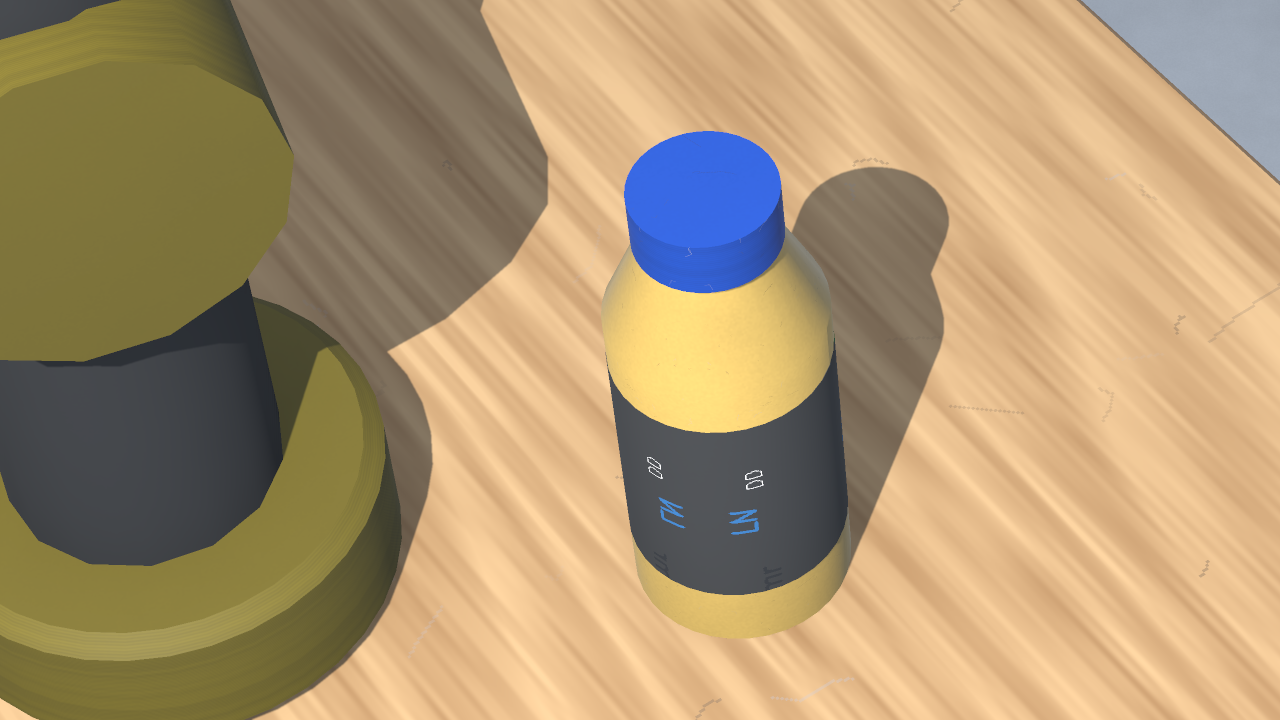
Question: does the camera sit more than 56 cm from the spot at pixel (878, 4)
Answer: yep

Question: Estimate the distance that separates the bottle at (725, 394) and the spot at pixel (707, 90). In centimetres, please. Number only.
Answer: 17.5

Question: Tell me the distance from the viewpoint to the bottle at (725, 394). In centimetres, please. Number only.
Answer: 88.1

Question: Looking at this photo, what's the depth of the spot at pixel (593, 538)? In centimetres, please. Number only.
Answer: 96.1

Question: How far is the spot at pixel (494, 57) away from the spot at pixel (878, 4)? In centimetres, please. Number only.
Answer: 8.9

